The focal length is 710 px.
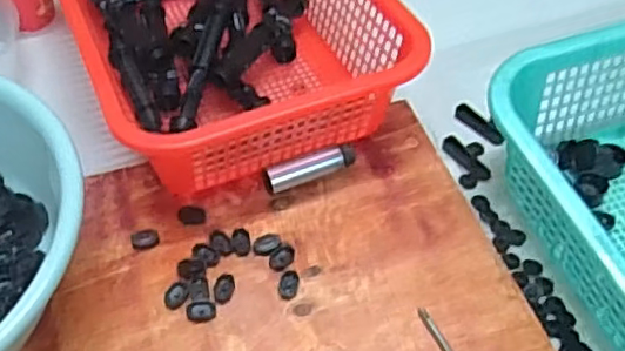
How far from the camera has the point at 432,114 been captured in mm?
649

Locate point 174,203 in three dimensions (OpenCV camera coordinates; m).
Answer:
(-0.113, 0.023, 0.565)

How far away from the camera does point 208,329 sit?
49.4 cm

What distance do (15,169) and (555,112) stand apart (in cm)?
43.1

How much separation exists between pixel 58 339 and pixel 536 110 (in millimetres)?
402

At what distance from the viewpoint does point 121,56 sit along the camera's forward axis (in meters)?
0.62

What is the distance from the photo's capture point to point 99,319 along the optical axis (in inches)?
19.42

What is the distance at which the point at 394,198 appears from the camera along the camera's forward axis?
1.890 feet

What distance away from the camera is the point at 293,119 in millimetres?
540

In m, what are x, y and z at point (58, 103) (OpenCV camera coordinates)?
(-0.245, -0.069, 0.663)

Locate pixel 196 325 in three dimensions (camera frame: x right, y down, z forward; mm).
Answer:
(-84, 108, 495)

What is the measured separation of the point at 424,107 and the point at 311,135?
0.13 m

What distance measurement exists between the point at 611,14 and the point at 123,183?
530mm

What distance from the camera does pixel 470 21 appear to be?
781mm

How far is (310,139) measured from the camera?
57.5 cm

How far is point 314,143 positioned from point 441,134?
0.12 m

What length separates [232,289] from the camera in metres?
0.51

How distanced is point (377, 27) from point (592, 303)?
10.62 inches
